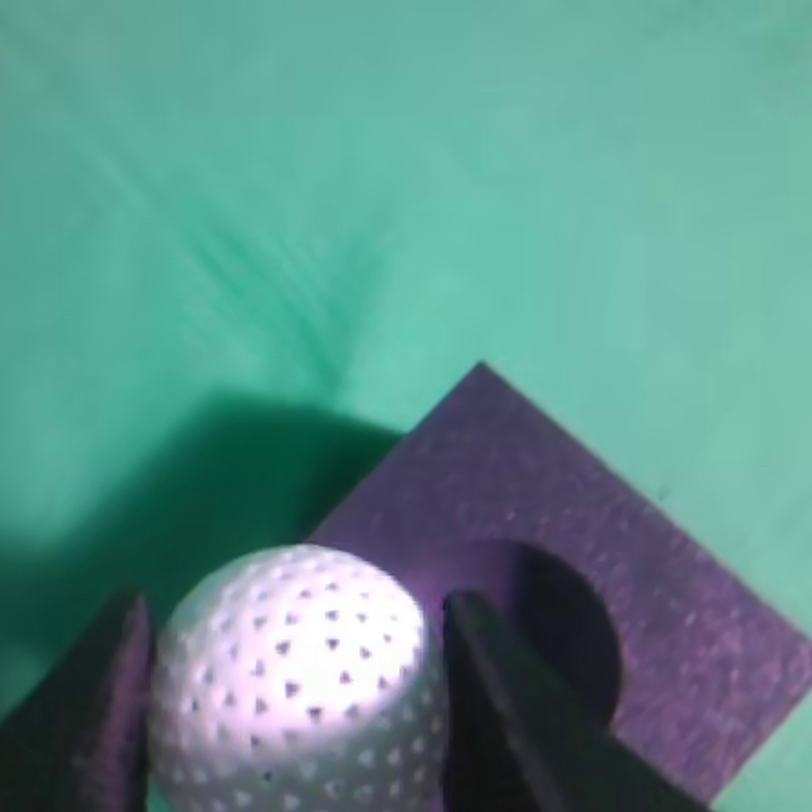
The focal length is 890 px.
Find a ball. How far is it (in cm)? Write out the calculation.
Location: (297, 705)
Edges: (151, 706), (444, 706)
Span in pixels = 444 - 151 = 293 px
Actual span ≈ 3.3 cm
Depth = focal length × actual span / span in pixels = 890 × 3.3 / 293 = 10.0 cm
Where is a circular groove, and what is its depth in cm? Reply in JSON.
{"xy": [560, 627], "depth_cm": 17.9}
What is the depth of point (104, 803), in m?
0.082
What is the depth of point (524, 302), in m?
0.281
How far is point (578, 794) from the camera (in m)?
0.073
